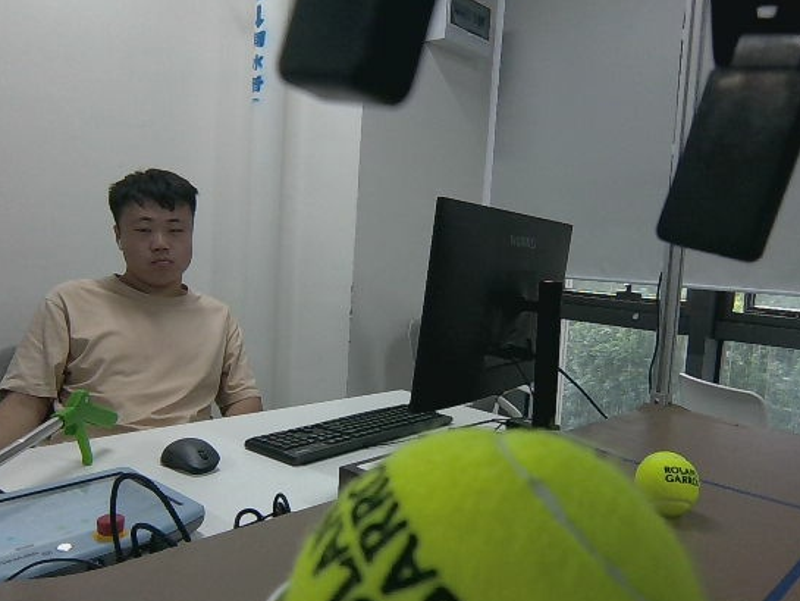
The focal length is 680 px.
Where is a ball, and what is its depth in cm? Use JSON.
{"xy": [486, 551], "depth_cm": 9.7}
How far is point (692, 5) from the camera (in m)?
1.225
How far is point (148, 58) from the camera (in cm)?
239.0
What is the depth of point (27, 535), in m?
0.757
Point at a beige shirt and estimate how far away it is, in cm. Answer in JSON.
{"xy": [154, 357], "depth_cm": 159.8}
